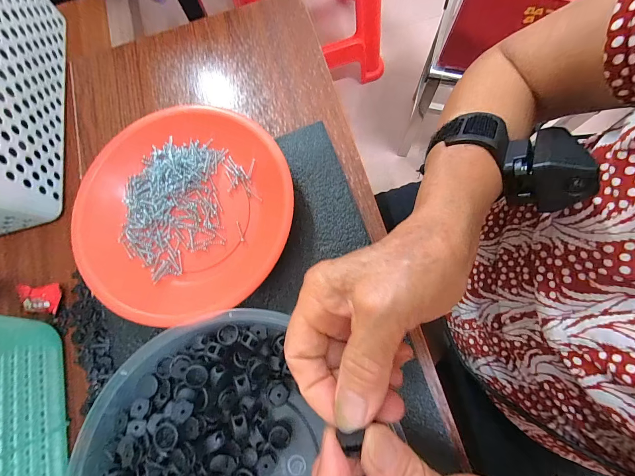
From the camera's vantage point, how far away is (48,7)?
1.062 feet

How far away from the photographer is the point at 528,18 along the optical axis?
0.426 meters

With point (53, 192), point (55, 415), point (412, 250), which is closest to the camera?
point (412, 250)

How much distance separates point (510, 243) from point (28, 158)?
45.9 cm

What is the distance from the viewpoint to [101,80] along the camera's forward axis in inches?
13.23

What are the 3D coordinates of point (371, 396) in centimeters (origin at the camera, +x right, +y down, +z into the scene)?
(2.5, 7.3, 13.3)

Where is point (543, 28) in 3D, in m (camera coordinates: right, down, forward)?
(0.162, -0.150, 0.207)

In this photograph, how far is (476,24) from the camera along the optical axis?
460 mm

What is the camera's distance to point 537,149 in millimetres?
196

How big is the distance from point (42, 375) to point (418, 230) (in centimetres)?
31.3

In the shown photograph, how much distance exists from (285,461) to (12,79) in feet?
1.331

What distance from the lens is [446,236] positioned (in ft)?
0.464

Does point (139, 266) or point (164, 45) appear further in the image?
point (164, 45)

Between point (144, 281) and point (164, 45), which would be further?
point (164, 45)

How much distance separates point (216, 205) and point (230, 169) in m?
0.038

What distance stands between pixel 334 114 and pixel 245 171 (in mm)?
113

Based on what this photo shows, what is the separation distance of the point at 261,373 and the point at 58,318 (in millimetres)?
209

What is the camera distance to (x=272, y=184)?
0.260 metres

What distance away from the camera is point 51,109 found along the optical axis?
0.301 metres

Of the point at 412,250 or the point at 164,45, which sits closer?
the point at 412,250

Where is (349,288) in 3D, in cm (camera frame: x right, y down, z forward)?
(1.6, 2.5, 14.3)

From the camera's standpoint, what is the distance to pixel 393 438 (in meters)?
0.134

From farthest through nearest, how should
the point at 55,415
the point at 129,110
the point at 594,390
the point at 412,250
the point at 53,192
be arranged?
the point at 129,110, the point at 53,192, the point at 55,415, the point at 594,390, the point at 412,250
